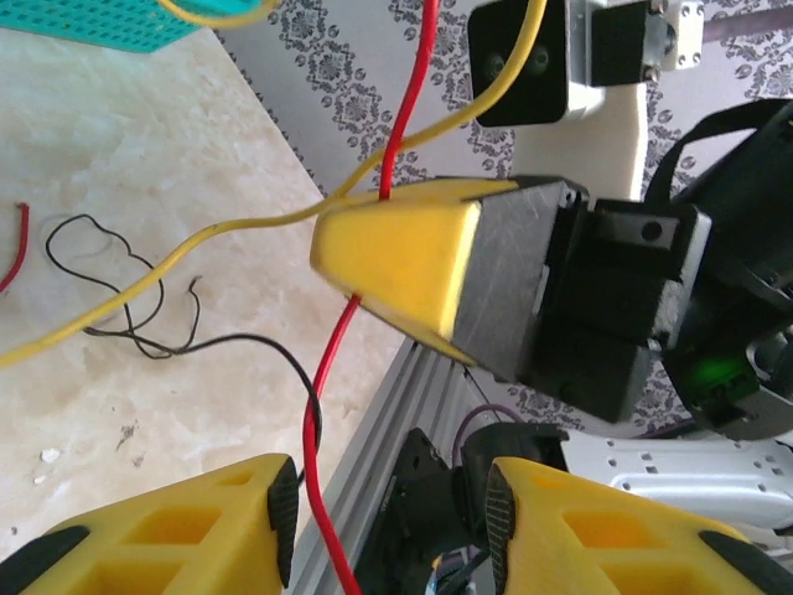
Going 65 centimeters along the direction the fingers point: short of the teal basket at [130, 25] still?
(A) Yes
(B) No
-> B
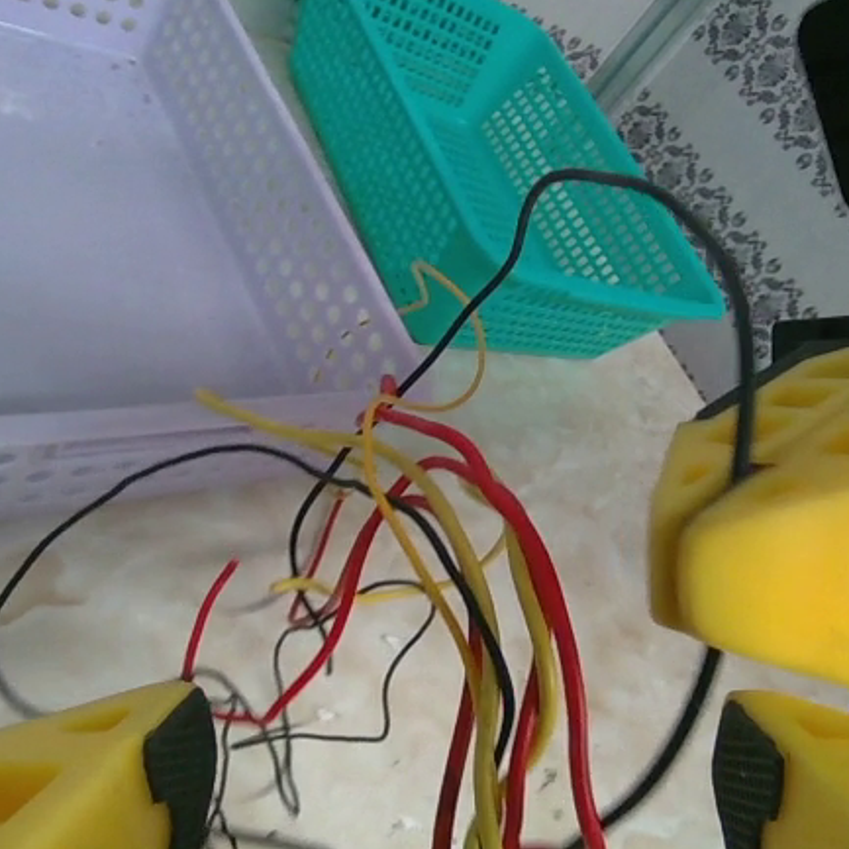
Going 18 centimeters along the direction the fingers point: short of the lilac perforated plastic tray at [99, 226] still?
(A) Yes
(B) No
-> A
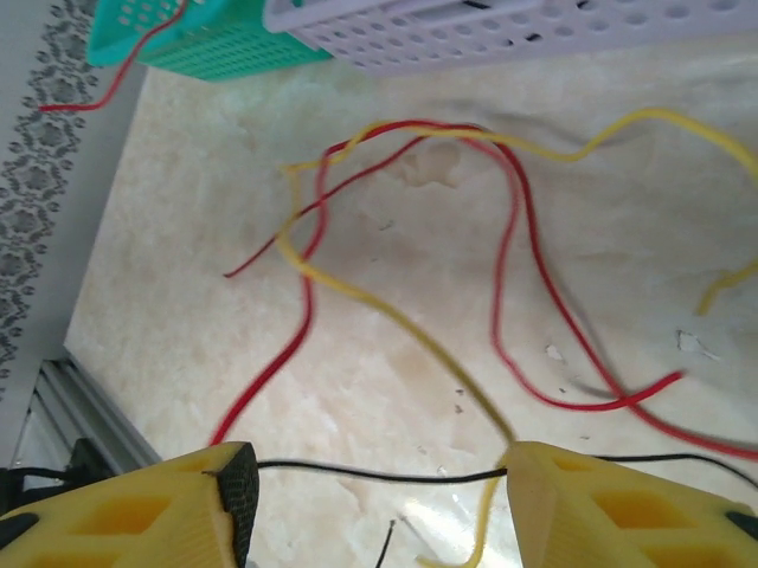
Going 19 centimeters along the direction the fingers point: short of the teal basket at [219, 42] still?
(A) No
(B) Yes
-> B
